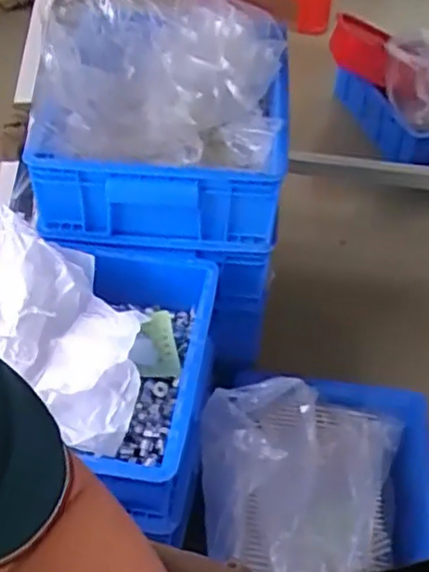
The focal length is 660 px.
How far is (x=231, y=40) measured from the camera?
33.95 inches

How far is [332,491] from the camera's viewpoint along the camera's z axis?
77.8 centimetres

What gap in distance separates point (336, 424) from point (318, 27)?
1199 millimetres

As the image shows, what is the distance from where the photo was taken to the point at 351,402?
2.975 ft

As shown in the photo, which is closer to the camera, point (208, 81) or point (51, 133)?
point (51, 133)

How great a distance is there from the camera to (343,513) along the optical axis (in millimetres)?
773

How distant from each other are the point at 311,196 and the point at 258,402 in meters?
0.664

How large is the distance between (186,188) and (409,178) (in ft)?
1.896

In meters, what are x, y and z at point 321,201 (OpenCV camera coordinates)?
(0.201, -0.156, 1.275)

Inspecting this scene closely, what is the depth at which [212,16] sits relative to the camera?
0.866 metres

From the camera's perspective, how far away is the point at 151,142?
79.6 centimetres

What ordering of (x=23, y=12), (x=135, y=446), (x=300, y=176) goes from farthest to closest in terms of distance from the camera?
(x=23, y=12), (x=300, y=176), (x=135, y=446)

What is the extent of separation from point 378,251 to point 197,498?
0.711 m

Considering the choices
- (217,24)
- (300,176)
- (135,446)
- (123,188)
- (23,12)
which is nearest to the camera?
(135,446)

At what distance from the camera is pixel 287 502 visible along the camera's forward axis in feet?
2.327

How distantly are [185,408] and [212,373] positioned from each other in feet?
0.943

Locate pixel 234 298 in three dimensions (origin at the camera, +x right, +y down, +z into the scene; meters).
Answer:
(0.026, 0.017, 0.869)

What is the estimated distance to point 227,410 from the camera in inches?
27.48

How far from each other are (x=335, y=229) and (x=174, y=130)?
0.565 meters

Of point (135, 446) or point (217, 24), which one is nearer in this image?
point (135, 446)

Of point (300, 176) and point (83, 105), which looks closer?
point (83, 105)

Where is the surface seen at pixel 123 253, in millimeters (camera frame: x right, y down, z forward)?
(-111, -40, 800)

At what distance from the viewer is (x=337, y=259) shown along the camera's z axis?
4.399ft
